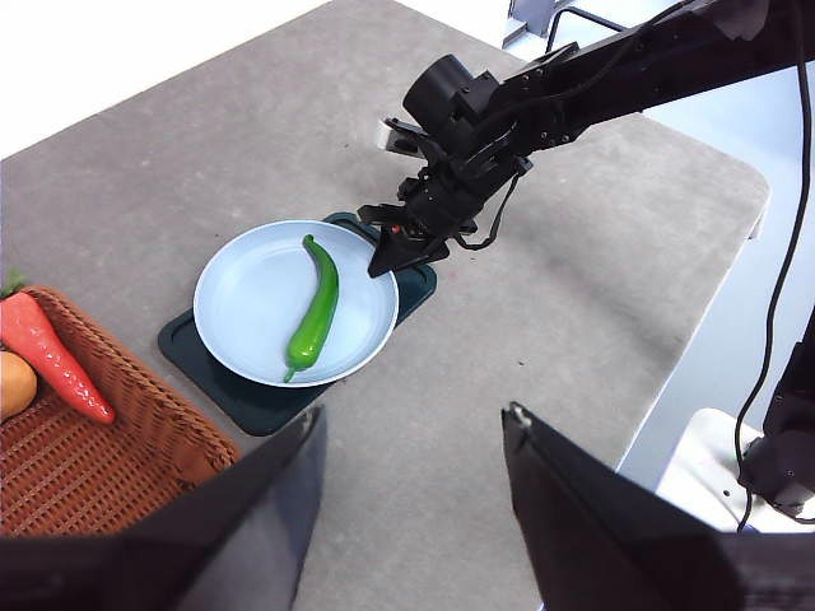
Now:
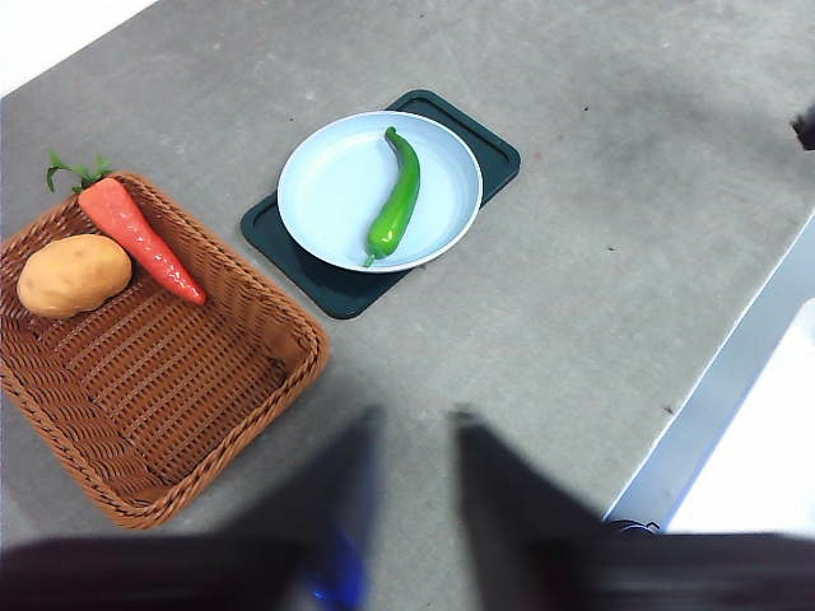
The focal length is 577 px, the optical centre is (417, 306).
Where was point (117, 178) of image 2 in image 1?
[30, 293]
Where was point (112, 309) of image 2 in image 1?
[11, 429]
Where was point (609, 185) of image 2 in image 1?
[517, 303]
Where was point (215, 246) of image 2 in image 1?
[129, 363]
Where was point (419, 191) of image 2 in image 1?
[338, 302]
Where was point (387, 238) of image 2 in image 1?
[307, 351]
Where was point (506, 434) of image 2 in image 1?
[425, 554]
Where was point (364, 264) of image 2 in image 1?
[284, 378]
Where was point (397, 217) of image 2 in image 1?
[318, 329]
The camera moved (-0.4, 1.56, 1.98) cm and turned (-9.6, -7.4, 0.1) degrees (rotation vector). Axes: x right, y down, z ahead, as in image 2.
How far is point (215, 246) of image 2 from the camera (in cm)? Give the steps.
Same point in image 1: (129, 363)
Lens distortion: small
With the camera's turn undone = (129, 363) rotated by (9.6, 7.4, -0.1) degrees = (218, 266)
Parallax in y = 266 − 246 = 20 px
Pixels from centre = 266 − 306 = -40 px
Depth = (focal length × move down − pixels from centre × move ahead) / parallax = (577 × 1.56 − (-40) × 1.98) / 20 = (900.12 − (-79.2)) / 20 = 979.32 / 20 = 49.0 cm
